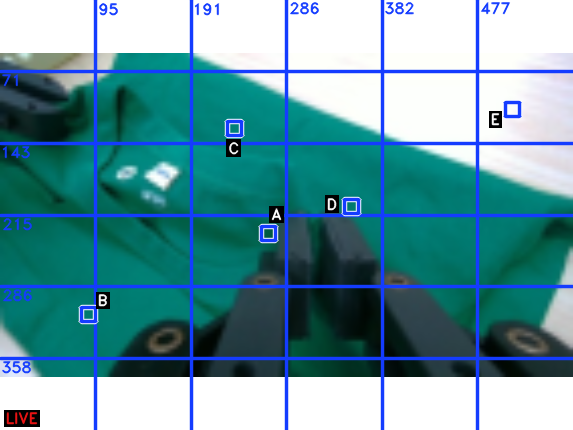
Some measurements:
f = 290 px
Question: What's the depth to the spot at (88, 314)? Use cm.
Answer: 15

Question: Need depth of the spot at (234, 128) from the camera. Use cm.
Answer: 21

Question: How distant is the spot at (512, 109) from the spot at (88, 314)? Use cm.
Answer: 29

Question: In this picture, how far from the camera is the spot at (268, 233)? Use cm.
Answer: 13

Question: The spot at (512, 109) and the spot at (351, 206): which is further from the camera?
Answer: spot at (512, 109)

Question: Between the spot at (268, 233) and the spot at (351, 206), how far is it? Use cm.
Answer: 6

